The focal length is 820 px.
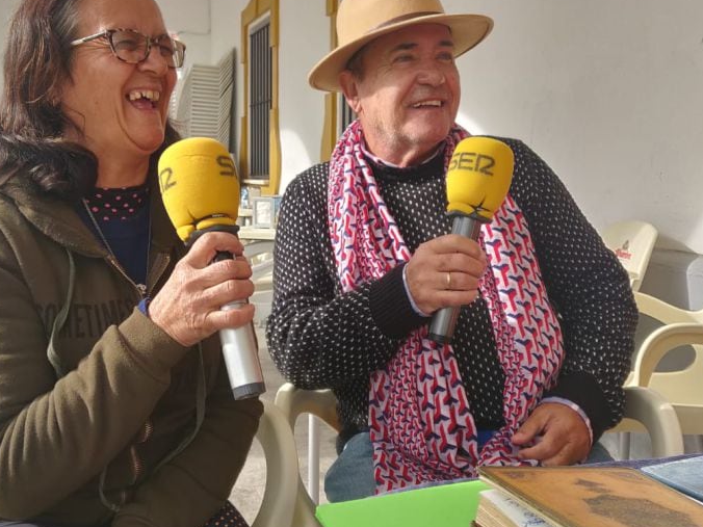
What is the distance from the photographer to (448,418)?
63.1 inches

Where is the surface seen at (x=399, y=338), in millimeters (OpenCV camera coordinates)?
(92, 144, 1584)

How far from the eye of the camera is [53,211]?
4.23 feet

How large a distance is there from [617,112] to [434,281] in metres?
2.48

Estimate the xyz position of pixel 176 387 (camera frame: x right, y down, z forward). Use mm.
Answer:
(-304, 214, 1402)

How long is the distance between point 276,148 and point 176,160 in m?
7.82

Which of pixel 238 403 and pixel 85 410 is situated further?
pixel 238 403

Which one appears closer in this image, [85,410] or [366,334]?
[85,410]

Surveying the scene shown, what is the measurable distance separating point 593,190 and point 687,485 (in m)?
3.08

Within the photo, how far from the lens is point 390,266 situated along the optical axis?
1722 millimetres

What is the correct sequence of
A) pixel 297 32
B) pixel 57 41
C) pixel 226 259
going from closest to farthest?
1. pixel 226 259
2. pixel 57 41
3. pixel 297 32

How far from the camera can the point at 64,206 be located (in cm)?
133

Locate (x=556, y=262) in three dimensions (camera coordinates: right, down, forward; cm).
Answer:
(45, 0, 185)

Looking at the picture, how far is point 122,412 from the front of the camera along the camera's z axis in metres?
1.11

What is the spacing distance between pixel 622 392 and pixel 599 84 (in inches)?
91.2

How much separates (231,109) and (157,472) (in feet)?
34.7

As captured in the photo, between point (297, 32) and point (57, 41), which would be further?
point (297, 32)

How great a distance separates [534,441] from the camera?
1596 millimetres

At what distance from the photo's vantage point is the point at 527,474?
0.85 metres

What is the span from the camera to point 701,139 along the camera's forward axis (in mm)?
3181

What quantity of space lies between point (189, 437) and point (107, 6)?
2.48 feet

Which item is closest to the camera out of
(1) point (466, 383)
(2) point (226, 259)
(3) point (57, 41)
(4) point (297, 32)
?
(2) point (226, 259)

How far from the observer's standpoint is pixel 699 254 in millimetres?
3222
